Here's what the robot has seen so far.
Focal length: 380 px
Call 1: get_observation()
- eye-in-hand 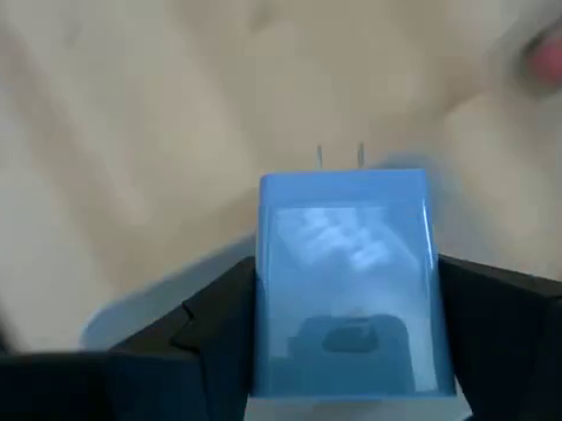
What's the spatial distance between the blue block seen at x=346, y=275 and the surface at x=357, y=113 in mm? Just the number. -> 203
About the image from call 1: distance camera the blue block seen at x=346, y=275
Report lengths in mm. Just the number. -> 91
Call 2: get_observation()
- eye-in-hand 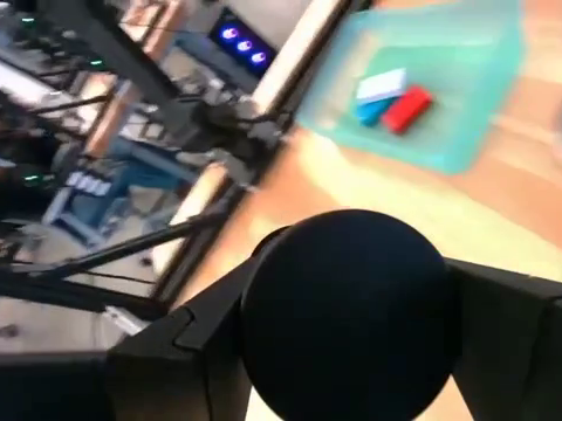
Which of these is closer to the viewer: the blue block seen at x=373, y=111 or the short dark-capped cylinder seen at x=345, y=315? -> short dark-capped cylinder
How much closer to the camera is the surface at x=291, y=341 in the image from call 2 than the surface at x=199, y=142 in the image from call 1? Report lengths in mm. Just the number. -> 187
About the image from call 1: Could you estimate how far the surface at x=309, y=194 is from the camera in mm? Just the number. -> 98
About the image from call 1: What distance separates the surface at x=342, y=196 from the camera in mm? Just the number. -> 97
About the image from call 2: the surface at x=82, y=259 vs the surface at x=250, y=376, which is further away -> surface at x=82, y=259
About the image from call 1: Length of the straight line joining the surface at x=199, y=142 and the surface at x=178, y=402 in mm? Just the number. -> 226
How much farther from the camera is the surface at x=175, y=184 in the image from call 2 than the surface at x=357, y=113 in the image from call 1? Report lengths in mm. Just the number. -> 2182
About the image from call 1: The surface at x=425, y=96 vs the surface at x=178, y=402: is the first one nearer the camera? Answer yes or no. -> no
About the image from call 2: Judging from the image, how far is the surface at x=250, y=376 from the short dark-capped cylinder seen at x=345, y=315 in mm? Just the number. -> 23
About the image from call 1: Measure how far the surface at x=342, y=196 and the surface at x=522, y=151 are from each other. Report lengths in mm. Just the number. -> 252
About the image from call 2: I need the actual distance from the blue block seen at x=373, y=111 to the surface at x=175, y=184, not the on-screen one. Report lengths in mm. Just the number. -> 2091
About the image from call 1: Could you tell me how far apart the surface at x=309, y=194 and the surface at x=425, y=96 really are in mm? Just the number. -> 217
